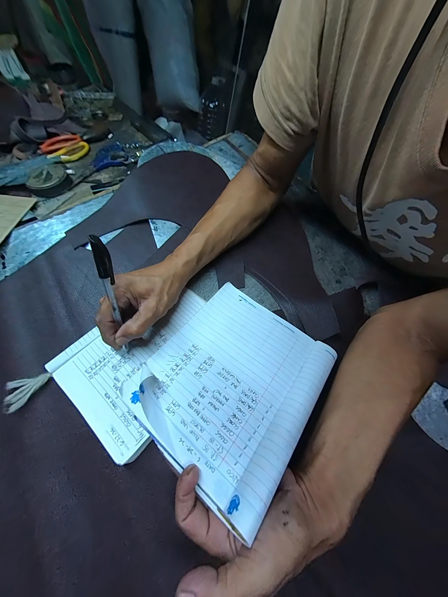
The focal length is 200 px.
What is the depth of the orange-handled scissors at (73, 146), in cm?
49.3
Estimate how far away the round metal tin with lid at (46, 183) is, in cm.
41.8
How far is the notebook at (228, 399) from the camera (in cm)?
24.2
